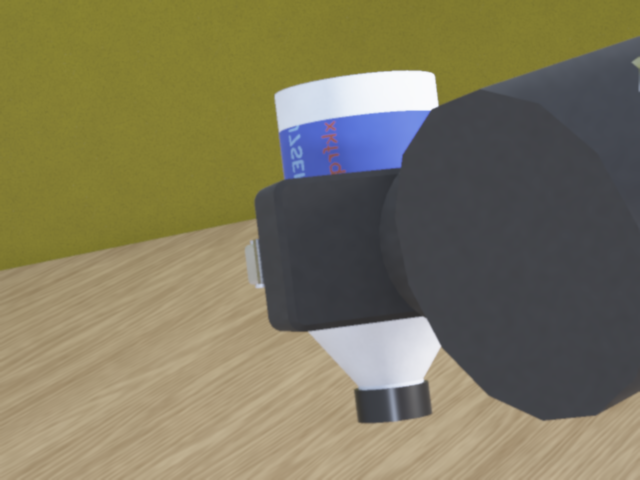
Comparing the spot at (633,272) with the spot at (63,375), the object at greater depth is the spot at (63,375).
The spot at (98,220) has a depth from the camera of 3.01 m.
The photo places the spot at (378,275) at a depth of 0.45 m.
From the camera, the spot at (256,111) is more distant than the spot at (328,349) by 2.50 m.
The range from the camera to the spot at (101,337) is 2.63 m.
